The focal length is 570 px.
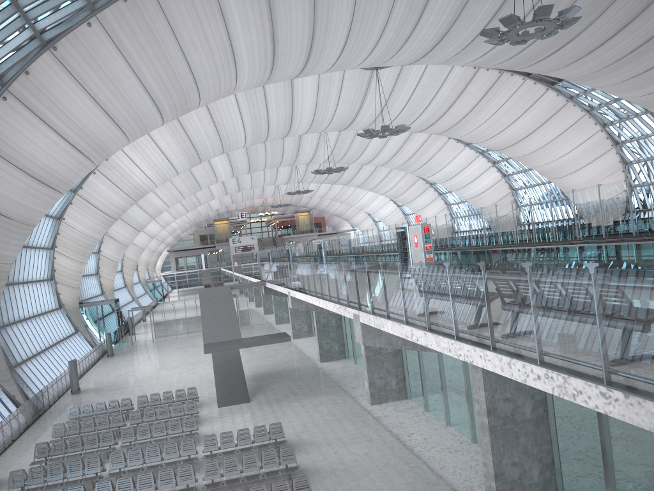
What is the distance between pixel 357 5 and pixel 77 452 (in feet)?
73.1

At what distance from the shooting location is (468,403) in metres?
17.5

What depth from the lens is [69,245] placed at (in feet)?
139

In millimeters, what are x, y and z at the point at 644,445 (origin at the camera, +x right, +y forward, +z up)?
(5881, 10483, -3706)

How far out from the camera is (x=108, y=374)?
36218mm

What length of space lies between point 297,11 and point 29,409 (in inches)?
864

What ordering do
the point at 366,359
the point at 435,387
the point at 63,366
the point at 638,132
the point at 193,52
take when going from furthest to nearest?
the point at 638,132 > the point at 63,366 > the point at 193,52 > the point at 366,359 > the point at 435,387

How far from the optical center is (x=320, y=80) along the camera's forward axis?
4228cm

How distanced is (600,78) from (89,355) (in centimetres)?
3929

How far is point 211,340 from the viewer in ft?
81.4

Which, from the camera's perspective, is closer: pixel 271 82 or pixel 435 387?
pixel 435 387

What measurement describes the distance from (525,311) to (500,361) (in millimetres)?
947

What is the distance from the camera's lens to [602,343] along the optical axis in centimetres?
479

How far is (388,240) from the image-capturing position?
95.5 feet

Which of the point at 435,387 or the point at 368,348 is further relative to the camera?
the point at 368,348

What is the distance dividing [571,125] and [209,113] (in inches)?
1209

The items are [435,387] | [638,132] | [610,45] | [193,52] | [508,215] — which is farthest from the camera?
[638,132]

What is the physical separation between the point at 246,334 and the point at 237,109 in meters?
18.3

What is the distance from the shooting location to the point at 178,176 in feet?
196

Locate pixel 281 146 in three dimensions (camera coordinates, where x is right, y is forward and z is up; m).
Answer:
(-5.01, 62.18, 10.83)

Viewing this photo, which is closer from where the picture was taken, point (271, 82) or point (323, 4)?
point (323, 4)

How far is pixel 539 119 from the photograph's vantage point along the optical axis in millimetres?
48793

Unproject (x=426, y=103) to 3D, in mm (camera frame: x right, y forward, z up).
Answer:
(8327, 47187, 11786)
